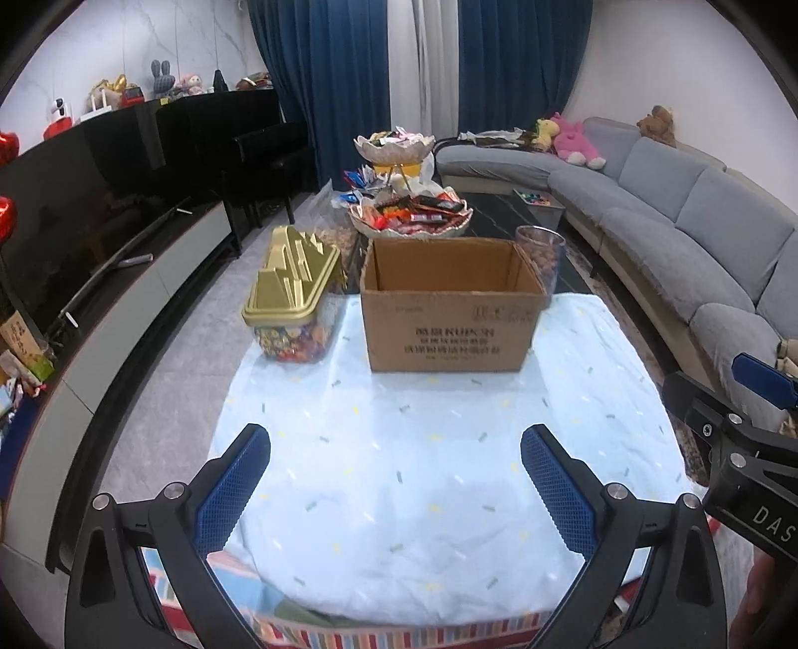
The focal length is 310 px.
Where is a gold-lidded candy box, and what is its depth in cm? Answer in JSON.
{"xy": [292, 312], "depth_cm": 41.6}
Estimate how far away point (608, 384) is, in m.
0.410
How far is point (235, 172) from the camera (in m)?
1.455
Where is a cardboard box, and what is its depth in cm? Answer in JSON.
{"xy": [444, 305], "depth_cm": 36.1}
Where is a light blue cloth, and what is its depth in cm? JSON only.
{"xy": [394, 505], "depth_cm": 31.6}
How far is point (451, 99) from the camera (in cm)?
199.0
